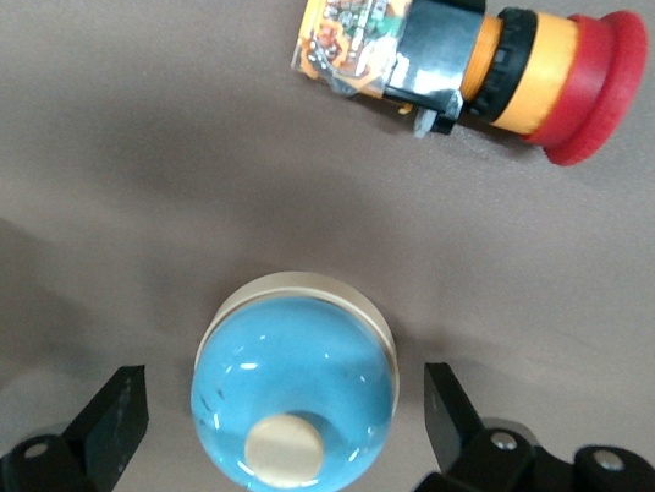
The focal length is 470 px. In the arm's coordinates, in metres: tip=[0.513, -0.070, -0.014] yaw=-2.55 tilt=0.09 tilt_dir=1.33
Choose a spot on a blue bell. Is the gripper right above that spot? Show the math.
Blue bell: pixel (295, 395)
Spot straight below the gripper: (284, 372)
Gap right in the image ≈ 0.008 m
Gap up in the image ≈ 0.017 m (measured parallel to the ground, though from here the point appears below the landing spot)
Image right, in the arm's axes = (cos(yaw), sin(yaw)) = (cos(-2.55), sin(-2.55)) = (-0.830, -0.558)
Image up, in the arm's axes = (-sin(yaw), cos(yaw)) = (0.558, -0.830)
Move = gap right × image right + gap up × image up = 0.008 × (-0.830, -0.558) + 0.017 × (0.558, -0.830) = (0.003, -0.019) m
Target = tip + move = (0.513, -0.070) + (0.003, -0.019) = (0.516, -0.089) m
Length of the move = √(0.003² + (-0.019)²) = 0.019 m
Lined up (within 0.02 m)? 0.019 < 0.02, so yes
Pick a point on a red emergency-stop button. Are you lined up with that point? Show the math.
Red emergency-stop button: pixel (472, 65)
Spot straight below the gripper: (284, 372)
Gap right in the image ≈ 0.051 m
Gap up in the image ≈ 0.099 m
Image right, in the arm's axes = (cos(yaw), sin(yaw)) = (cos(-2.55), sin(-2.55)) = (-0.830, -0.558)
Image up, in the arm's axes = (-sin(yaw), cos(yaw)) = (0.558, -0.830)
Move = gap right × image right + gap up × image up = 0.051 × (-0.830, -0.558) + 0.099 × (0.558, -0.830) = (0.013, -0.111) m
Target = tip + move = (0.513, -0.070) + (0.013, -0.111) = (0.526, -0.181) m
Length of the move = √(0.013² + (-0.111)²) = 0.112 m
Lined up (within 0.02 m)? 0.112 ≥ 0.02, so no
